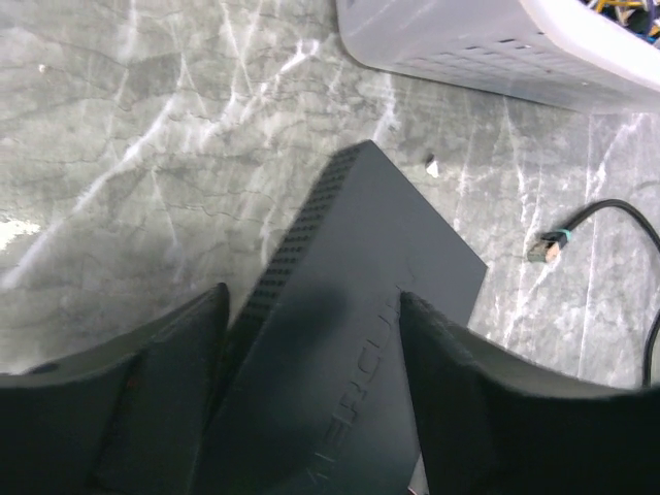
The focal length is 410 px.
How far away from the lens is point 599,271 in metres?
0.352

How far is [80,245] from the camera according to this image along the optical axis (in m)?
0.128

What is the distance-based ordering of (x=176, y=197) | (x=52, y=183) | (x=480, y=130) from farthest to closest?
(x=480, y=130) → (x=176, y=197) → (x=52, y=183)

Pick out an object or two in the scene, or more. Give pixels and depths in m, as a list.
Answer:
- black switch [351, 268]: 0.156 m

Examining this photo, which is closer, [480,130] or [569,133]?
[480,130]

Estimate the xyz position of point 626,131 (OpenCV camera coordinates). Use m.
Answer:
(0.300, -0.120, 0.402)

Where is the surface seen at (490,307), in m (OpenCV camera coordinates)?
(0.102, 0.036, 0.254)

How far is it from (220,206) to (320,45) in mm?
91

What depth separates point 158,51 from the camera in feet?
0.470

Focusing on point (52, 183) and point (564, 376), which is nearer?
point (564, 376)

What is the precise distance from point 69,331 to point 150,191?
0.052 meters

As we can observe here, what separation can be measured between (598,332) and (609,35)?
0.310 m

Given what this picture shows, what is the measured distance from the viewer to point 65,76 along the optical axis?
12.7 cm

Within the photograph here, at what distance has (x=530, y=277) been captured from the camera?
0.283 m

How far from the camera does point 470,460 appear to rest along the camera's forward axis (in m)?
0.074

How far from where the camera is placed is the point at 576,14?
102 mm

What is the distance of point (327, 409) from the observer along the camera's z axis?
146 mm

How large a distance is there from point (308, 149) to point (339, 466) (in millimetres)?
130
